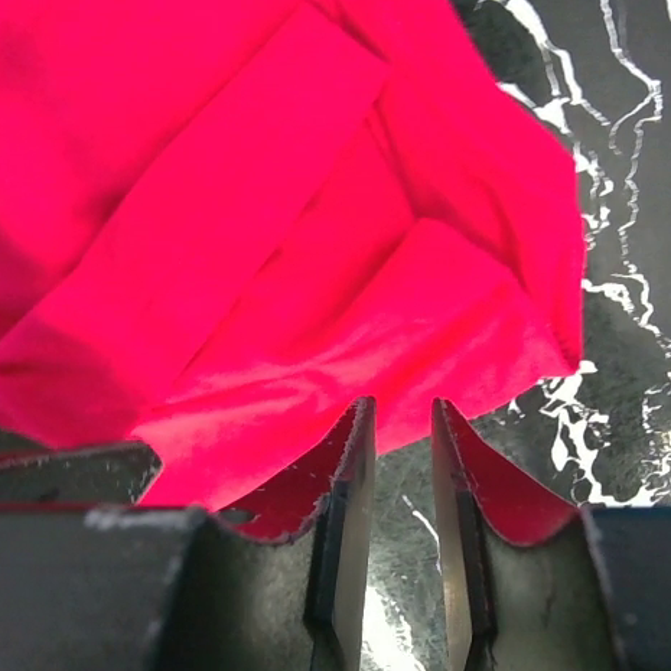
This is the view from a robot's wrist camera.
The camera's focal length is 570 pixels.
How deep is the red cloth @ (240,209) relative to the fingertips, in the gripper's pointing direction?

68 millimeters

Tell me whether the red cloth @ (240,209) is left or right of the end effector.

Left

